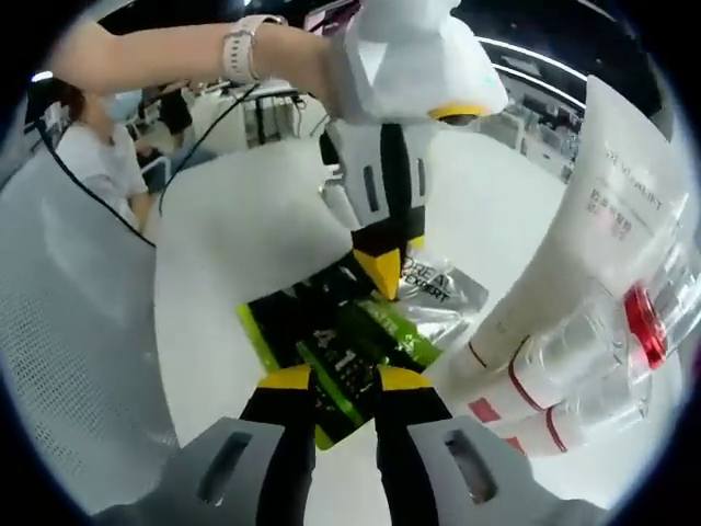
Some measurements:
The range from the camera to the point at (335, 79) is 9cm.
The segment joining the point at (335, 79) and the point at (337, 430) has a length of 19cm.
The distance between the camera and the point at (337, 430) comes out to 11cm.
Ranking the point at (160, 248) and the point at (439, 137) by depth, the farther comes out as the point at (439, 137).
